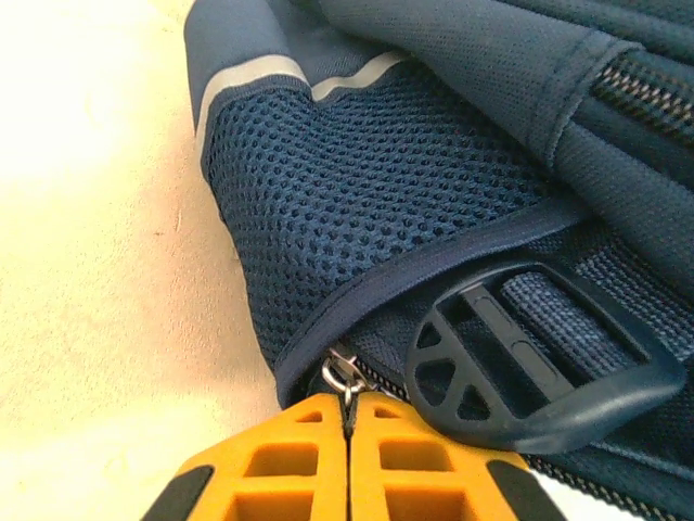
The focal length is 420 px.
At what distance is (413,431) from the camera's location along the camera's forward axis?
0.07m

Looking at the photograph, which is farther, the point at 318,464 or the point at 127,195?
the point at 127,195

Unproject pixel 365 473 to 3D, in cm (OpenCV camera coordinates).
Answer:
(0.3, 3.1, 6.1)

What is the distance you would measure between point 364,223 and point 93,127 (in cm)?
16.0

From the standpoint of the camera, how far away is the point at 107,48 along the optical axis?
0.677 feet

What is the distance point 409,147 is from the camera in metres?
0.11

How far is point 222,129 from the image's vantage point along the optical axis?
0.12 m

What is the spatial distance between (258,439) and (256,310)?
0.128ft

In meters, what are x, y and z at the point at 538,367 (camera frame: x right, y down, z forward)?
(0.032, 0.018, 0.068)

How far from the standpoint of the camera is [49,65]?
192 millimetres

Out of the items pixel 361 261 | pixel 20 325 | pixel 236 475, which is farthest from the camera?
pixel 20 325

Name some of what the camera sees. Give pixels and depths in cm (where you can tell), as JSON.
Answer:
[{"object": "mesh pocket", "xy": [369, 185]}, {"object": "dark plastic buckle", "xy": [531, 364], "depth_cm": 6.9}]

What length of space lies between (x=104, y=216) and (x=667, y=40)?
192 millimetres

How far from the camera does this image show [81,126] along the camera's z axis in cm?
18.8

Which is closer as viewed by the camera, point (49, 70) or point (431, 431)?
point (431, 431)

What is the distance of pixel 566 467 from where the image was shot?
0.07m

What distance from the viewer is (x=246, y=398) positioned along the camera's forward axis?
0.18 meters

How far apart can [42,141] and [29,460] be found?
126 millimetres
